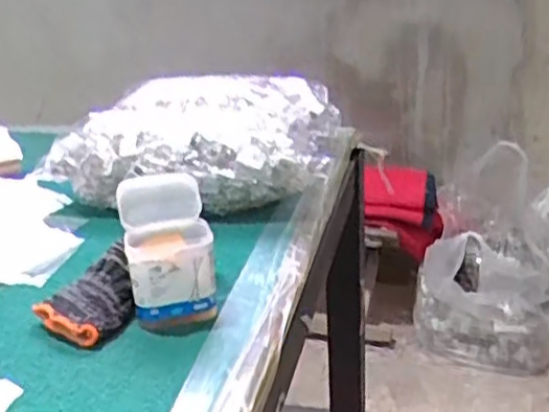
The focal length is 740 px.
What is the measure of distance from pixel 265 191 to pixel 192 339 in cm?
23.5

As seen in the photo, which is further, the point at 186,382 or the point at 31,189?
the point at 31,189

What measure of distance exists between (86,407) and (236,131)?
0.35m

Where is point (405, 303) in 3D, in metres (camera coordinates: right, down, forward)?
(0.335, 0.251, 1.897)

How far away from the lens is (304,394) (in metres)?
1.60

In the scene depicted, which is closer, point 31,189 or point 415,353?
point 31,189

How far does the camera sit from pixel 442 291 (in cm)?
149.2

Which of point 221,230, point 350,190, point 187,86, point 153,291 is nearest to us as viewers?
point 153,291

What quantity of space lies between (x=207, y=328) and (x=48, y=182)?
343 millimetres

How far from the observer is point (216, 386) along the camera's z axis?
0.50 m

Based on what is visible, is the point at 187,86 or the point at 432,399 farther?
the point at 432,399

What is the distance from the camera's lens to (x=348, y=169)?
972mm

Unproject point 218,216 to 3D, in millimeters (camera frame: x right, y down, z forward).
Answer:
(-57, 11, 752)

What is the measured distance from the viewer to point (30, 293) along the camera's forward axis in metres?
0.62

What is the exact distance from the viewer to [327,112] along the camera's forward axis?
92.0 centimetres

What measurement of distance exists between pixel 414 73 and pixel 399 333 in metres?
0.56

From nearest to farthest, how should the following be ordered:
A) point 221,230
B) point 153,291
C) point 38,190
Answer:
1. point 153,291
2. point 221,230
3. point 38,190

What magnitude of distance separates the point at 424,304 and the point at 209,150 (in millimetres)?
955

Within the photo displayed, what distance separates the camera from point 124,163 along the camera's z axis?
751 mm

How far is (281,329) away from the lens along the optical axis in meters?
0.56

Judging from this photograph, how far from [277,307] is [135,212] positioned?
13.7 centimetres

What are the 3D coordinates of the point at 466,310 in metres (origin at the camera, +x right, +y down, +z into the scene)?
(0.384, 0.208, 1.479)

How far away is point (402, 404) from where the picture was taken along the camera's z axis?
1413mm
